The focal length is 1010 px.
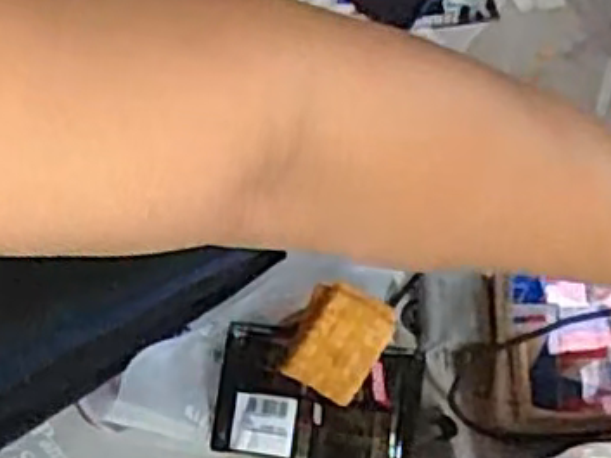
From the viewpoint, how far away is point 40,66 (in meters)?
0.244

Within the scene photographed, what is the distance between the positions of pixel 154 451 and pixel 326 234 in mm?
287

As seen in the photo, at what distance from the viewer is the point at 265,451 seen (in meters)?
0.584

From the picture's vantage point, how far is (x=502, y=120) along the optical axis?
1.193 feet

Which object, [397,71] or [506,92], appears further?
[506,92]

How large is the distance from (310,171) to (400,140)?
0.035m

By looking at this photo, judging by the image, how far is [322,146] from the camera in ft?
1.013

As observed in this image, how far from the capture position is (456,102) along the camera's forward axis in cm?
34.7

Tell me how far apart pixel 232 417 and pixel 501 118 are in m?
0.291

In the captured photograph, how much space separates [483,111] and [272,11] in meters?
0.089

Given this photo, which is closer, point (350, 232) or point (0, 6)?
point (0, 6)

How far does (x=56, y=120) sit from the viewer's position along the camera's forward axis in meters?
0.246

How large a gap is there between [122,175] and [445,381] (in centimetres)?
41.4

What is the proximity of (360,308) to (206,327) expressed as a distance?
94 mm

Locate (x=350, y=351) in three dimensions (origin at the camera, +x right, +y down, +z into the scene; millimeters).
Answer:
(25, 70, 585)

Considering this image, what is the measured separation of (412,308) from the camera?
0.666m

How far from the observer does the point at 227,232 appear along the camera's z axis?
33.2 cm

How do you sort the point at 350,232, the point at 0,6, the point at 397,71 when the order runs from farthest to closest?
1. the point at 350,232
2. the point at 397,71
3. the point at 0,6

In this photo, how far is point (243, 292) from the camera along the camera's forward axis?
2.065 feet

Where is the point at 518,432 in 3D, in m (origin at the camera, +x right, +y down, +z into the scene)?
(0.122, 0.120, 0.614)

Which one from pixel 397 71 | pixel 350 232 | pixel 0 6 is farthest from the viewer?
pixel 350 232

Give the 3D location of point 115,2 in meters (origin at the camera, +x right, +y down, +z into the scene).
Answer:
(-0.052, -0.062, 0.275)

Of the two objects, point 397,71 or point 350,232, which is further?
point 350,232
